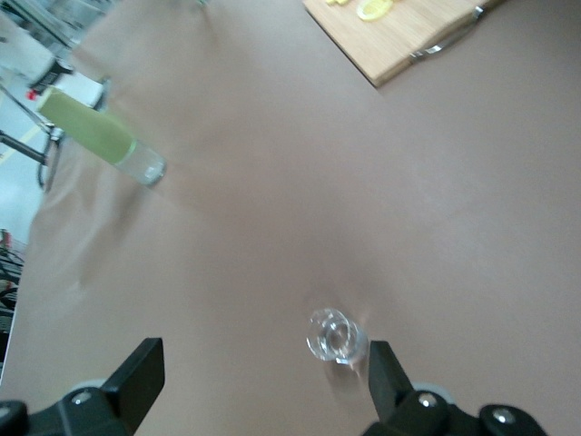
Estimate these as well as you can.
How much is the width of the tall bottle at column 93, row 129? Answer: 7 cm
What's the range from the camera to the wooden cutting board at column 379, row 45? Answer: The wooden cutting board at column 379, row 45 sits about 55 cm away.
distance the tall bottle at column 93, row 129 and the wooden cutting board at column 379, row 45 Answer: About 51 cm apart.
